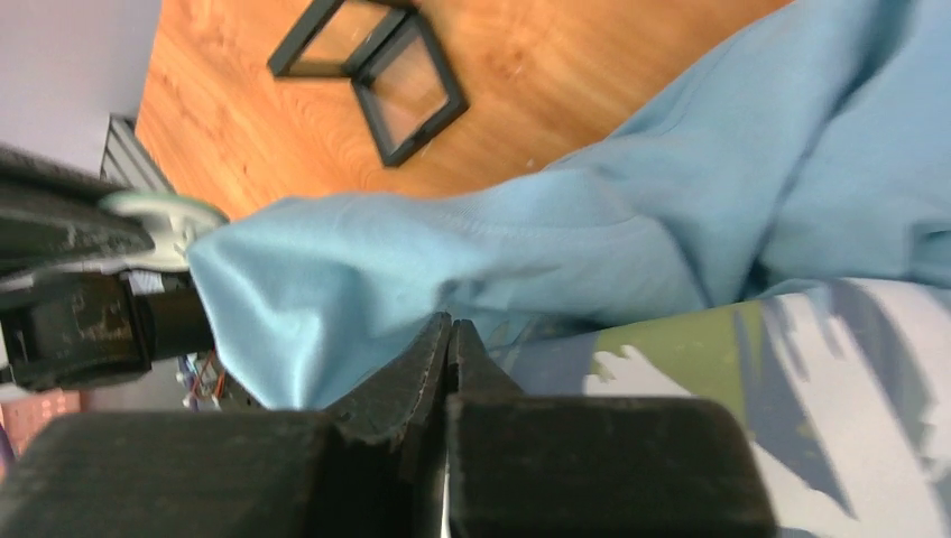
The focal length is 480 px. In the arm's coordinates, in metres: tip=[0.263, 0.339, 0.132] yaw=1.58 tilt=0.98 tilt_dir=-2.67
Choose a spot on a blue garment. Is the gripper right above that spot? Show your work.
Blue garment: at (767, 182)
Spot straight below the gripper: (589, 292)
Gap right in the image: about 0.080 m
Gap up in the image: about 0.043 m
Image right, in the arm's axes = (cos(yaw), sin(yaw)) = (cos(1.58), sin(1.58)) = (-0.009, 1.000)
Image up, in the arm's axes = (-sin(yaw), cos(yaw)) = (-1.000, -0.009)
Move = gap right * image right + gap up * image up = 0.080 * (-0.009, 1.000) + 0.043 * (-1.000, -0.009) = (-0.044, 0.080) m
Target = tip + move = (0.263, 0.339) + (-0.044, 0.080) = (0.219, 0.419) m
Distance to move = sqrt((-0.044)^2 + 0.080^2) = 0.091 m
Lined up (within 0.02 m)? 0.091 >= 0.02, so no
